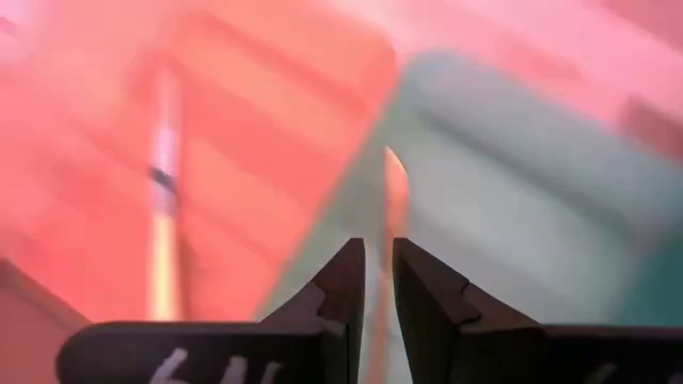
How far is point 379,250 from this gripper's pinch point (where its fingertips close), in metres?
0.12

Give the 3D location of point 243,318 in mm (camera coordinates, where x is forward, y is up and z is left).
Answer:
(227, -82, 68)

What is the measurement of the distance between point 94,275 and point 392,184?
214 millimetres

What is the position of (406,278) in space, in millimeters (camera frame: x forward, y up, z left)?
(86, -21, -15)

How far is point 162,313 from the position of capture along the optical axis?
0.718 ft

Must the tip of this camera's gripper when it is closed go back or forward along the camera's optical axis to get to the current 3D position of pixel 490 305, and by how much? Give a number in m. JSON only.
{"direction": "back", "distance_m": 0.045}

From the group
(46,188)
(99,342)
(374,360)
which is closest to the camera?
(99,342)

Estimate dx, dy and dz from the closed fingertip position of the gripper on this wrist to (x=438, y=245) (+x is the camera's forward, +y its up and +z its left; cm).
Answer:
(11.7, -1.5, -4.9)

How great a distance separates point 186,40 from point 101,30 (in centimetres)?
6.8

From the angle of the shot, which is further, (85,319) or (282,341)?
(85,319)

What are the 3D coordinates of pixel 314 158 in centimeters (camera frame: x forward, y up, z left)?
(23.7, 2.4, 2.2)

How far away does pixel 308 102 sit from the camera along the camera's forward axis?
0.24 metres

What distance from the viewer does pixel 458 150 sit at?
232mm

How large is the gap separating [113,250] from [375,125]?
201 millimetres

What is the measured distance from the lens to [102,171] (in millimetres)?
246

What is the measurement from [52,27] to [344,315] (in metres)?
0.34

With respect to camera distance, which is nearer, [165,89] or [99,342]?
[99,342]

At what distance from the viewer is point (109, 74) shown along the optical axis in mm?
254

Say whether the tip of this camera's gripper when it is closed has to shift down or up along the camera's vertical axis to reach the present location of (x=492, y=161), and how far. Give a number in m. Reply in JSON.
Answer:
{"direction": "up", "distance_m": 0.040}

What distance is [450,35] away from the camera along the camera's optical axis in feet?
0.79

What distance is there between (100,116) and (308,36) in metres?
0.16

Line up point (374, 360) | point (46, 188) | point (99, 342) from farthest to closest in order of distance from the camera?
point (46, 188) → point (374, 360) → point (99, 342)

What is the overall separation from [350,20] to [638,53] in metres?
0.20

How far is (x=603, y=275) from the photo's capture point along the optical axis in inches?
8.53

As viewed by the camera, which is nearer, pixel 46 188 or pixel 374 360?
pixel 374 360

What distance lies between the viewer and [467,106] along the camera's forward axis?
9.23 inches

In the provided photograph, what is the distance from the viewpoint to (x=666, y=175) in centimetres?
22.0
